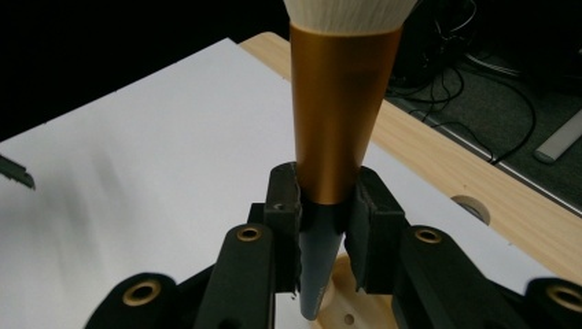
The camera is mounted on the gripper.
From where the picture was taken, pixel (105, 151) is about 46 centimetres away.
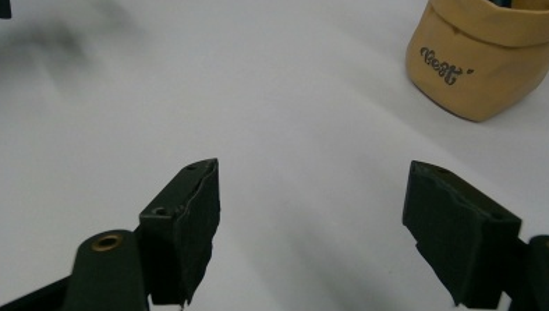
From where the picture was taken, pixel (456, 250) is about 7 centimetres away.
